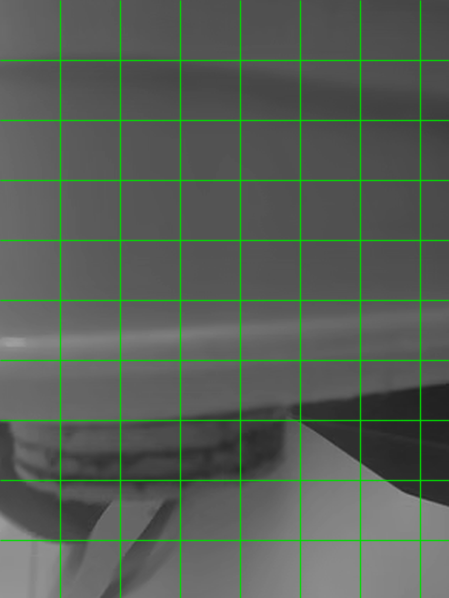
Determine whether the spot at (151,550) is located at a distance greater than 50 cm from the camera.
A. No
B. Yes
A

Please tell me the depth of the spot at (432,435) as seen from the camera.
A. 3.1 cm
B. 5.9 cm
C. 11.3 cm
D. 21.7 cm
B

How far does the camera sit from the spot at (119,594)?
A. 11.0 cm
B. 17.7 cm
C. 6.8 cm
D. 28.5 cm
D

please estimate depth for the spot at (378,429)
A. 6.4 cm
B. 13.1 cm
A

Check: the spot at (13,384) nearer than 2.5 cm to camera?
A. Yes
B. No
B

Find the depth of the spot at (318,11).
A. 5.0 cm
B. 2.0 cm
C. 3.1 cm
A

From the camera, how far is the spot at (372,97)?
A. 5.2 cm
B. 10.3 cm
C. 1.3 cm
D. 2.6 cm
A

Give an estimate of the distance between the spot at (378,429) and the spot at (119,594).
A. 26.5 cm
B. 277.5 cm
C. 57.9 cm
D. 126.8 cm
A

